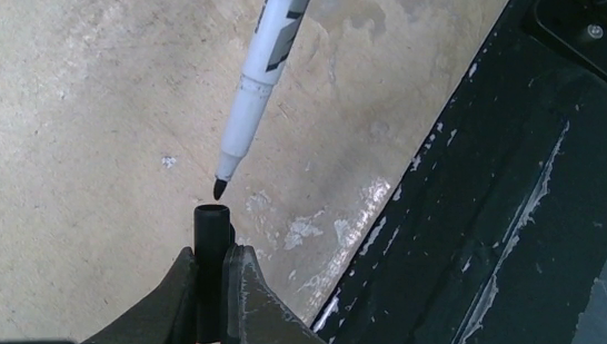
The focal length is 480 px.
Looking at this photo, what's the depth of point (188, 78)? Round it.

23 centimetres

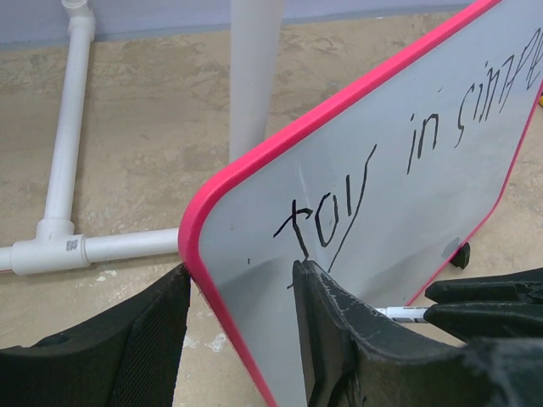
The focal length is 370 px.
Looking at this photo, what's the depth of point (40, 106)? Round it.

47 centimetres

